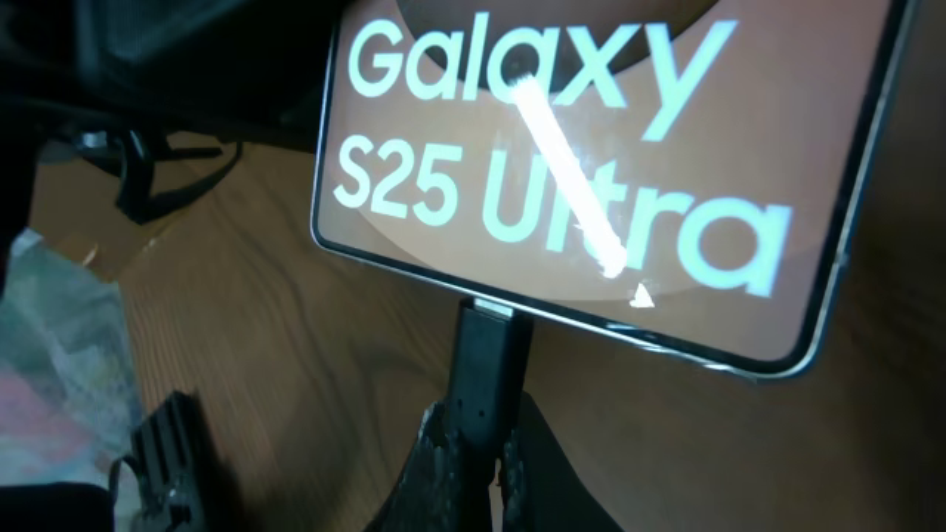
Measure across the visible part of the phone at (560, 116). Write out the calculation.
Actual span ~ 8.5 cm
Opposite edges: (330, 55), (859, 197)
Apparent span = sqrt((859 - 330)**2 + (197 - 55)**2) = 548 px
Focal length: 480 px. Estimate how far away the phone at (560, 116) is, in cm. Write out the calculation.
Depth = focal length * actual span / apparent span = 480 * 8.5 / 548 = 7.4 cm
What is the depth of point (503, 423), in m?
0.08
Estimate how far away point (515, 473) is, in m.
0.07
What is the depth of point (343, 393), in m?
0.41
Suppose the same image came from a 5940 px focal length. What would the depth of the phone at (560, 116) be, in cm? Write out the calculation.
Depth = focal length * actual span / apparent span = 5940 * 8.5 / 548 = 92.1 cm
